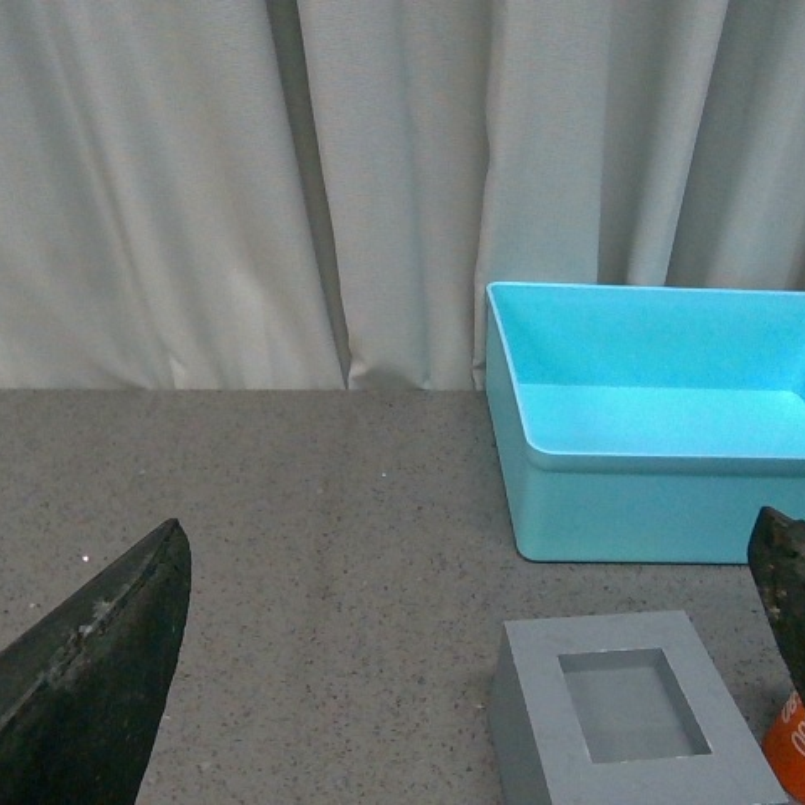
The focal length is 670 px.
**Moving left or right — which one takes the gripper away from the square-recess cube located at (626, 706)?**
left

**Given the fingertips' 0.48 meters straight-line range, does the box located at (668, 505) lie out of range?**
no

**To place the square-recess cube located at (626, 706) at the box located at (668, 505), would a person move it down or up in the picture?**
up

